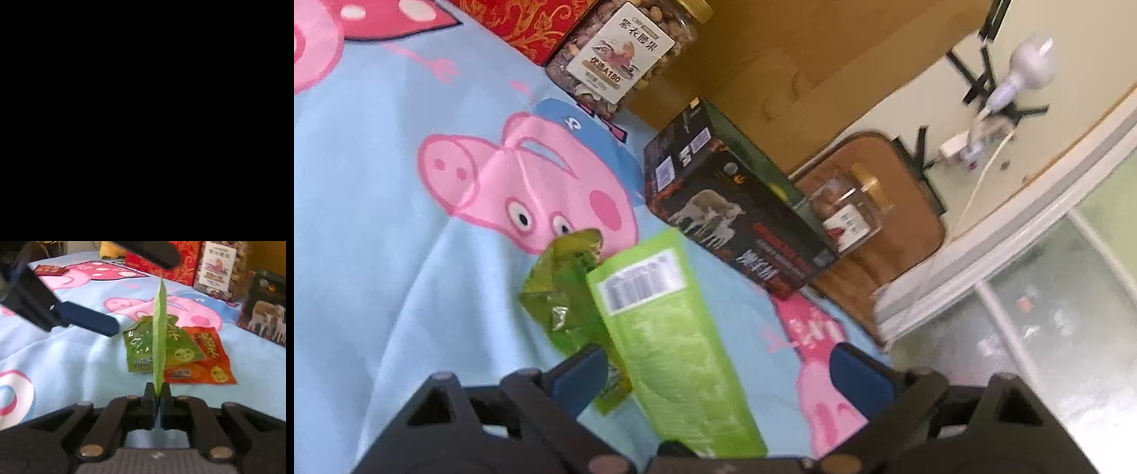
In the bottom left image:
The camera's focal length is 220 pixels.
Which of the two, the small red packet at (49,270) or the red-orange packet at (203,359), is further from the camera?
Answer: The small red packet is more distant.
need distance the small red packet at (49,270) to the red-orange packet at (203,359)
Answer: roughly 394 mm
What distance is the darker green packet at (140,347) from the camera at?
Answer: Roughly 211 mm from the viewpoint.
What is the direct line distance between the darker green packet at (140,347) and point (273,354)?
Answer: ~162 mm
how far is point (215,390) from point (235,318) in real life
Answer: They're about 176 mm apart.
How much more distant than point (215,390) is point (192,303)?
Answer: Approximately 157 mm.
